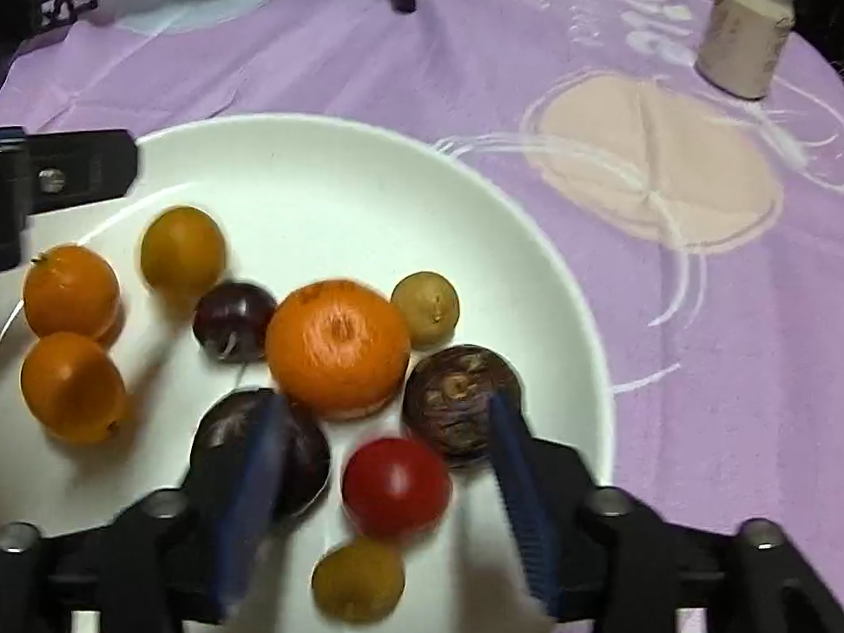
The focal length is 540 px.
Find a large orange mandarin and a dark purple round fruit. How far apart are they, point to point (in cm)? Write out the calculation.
Large orange mandarin: at (338, 347), depth ≈ 15.6 cm
Dark purple round fruit: at (457, 399), depth ≈ 15.4 cm
Offset in the image plane ≈ 3.8 cm
Depth offset = 15.6 − 15.4 = 0.2 cm
Distance = √(offset in the image plane² + depth offset²) = √(3.8² + 0.2²) = 3.8 cm
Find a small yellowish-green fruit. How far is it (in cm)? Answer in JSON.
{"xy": [357, 577], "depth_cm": 12.3}
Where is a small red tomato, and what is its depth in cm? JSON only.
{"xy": [396, 486], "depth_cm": 13.2}
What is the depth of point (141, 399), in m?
0.176
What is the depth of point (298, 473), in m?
0.140
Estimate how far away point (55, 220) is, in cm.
20.6
